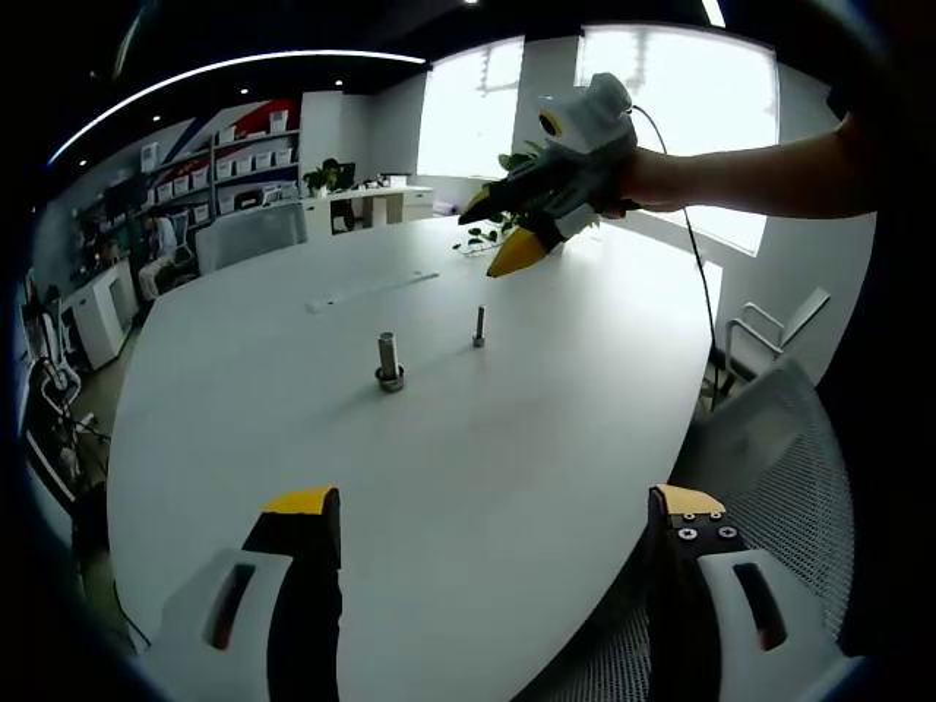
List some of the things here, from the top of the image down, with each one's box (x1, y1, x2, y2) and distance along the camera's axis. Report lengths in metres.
1. white storage box: [275, 148, 292, 167], 3.293 m
2. white desk: [303, 186, 433, 238], 3.252 m
3. white desk: [108, 218, 709, 702], 0.290 m

